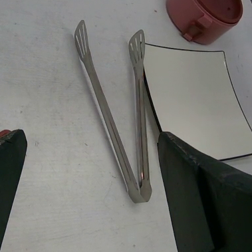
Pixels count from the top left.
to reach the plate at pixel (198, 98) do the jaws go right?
Yes.
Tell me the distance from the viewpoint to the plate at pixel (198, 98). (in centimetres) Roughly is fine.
47cm.
